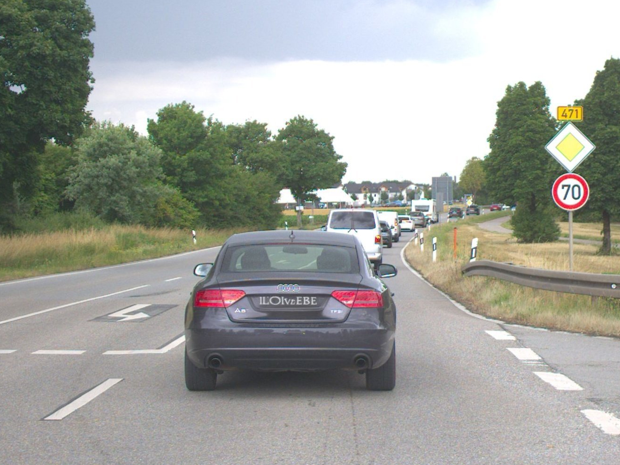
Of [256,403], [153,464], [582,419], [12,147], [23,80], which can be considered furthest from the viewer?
[12,147]

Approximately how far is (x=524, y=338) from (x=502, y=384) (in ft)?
18.6

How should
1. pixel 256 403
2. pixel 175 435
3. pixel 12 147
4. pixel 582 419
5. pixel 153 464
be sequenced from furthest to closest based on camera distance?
1. pixel 12 147
2. pixel 256 403
3. pixel 582 419
4. pixel 175 435
5. pixel 153 464

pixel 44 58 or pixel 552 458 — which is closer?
pixel 552 458

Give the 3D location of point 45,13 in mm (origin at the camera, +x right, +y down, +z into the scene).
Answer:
(-8337, -6865, 50939)

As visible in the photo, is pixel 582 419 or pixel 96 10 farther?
pixel 96 10

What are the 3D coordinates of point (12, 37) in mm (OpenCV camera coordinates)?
(-9244, -6019, 50381)

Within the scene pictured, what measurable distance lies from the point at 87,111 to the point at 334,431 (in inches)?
1644

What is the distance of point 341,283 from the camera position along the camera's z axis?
12.8m

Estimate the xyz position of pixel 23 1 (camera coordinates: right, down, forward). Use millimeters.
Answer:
(-9064, -7266, 51163)

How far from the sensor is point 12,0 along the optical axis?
50769 mm

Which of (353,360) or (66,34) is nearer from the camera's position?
(353,360)

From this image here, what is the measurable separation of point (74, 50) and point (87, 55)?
818mm

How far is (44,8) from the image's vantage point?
2047 inches

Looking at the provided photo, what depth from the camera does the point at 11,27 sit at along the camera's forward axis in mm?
50400

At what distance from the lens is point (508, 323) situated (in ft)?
76.7

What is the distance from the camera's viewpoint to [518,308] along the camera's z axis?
24.5 m

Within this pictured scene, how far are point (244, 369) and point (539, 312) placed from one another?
11.1 meters

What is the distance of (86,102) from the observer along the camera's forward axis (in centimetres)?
5234

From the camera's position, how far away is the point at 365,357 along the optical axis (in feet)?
41.9

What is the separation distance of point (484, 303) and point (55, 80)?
2661 centimetres

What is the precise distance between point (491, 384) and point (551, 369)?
170 centimetres

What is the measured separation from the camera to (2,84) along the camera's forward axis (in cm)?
4965
